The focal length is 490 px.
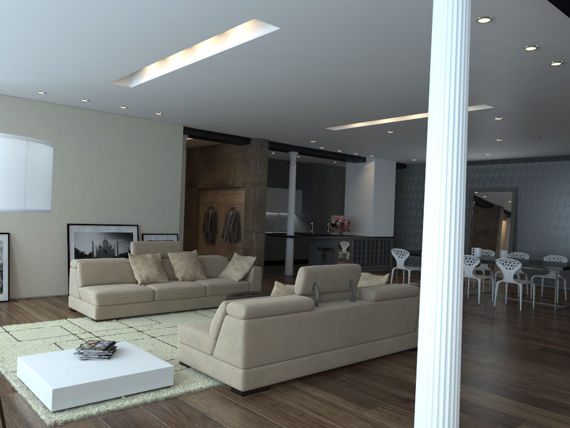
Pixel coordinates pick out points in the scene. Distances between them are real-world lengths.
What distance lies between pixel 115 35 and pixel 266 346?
3.12m

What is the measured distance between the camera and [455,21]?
205cm

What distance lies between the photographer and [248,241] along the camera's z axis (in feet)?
34.4

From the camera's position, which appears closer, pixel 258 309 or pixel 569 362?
pixel 258 309

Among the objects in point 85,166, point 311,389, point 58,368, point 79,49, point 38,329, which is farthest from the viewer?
point 85,166

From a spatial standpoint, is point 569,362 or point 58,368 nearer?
point 58,368

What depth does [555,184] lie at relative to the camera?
37.0ft

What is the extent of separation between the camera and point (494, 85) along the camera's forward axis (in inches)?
226

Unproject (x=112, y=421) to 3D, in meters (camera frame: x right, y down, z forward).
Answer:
(-1.13, 1.36, 3.25)

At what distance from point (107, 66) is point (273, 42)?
7.01ft

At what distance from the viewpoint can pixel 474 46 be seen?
14.8 feet

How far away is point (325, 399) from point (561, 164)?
985 cm

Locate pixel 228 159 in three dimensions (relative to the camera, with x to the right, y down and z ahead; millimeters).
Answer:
(-1273, -1236, 11125)

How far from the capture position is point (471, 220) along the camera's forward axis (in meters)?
12.7

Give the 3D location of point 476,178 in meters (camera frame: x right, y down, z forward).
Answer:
(4.92, -0.92, 12.70)

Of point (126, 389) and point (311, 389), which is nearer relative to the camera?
point (126, 389)

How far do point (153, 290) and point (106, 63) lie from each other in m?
2.86

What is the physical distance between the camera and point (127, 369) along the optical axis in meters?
3.73

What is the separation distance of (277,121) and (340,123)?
108cm

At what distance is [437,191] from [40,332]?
489 centimetres

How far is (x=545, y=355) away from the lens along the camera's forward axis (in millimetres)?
5290

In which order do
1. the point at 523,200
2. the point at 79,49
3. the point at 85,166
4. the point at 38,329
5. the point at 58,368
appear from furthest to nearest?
the point at 523,200
the point at 85,166
the point at 38,329
the point at 79,49
the point at 58,368

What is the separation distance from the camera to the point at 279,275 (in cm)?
1160
